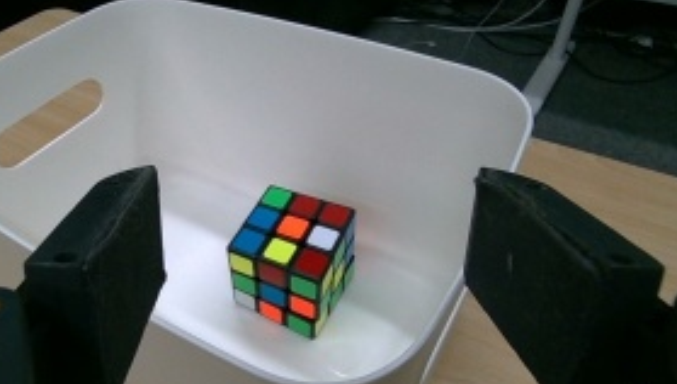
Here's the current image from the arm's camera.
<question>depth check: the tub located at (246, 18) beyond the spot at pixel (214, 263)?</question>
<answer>No.</answer>
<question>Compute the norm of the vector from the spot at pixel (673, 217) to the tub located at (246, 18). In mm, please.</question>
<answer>Roughly 328 millimetres.</answer>
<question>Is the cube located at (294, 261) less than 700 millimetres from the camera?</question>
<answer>Yes.</answer>
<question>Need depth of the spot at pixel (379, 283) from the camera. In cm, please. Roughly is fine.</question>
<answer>Roughly 35 centimetres.</answer>
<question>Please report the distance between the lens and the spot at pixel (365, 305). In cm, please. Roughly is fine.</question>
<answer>Roughly 33 centimetres.</answer>
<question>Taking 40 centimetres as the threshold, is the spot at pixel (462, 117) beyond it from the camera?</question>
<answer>No.</answer>
